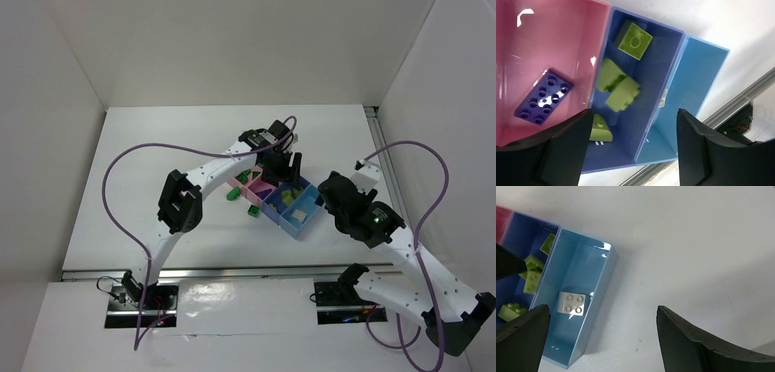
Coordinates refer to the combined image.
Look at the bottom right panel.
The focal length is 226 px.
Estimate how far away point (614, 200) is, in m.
0.360
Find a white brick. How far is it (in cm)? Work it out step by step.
Location: (572, 304)
Opposite edges: (570, 313), (572, 293)
Span in pixels = √((572 − 570)² + (313 − 293)²) = 20 px
True span ≈ 3.1 cm
Distance from the camera = focal length × true span ÷ span in pixels = 226 × 3.1 ÷ 20 = 35.0 cm
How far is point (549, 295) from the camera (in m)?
0.326
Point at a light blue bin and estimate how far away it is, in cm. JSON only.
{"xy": [588, 269], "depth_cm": 35.2}
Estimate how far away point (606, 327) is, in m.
0.345
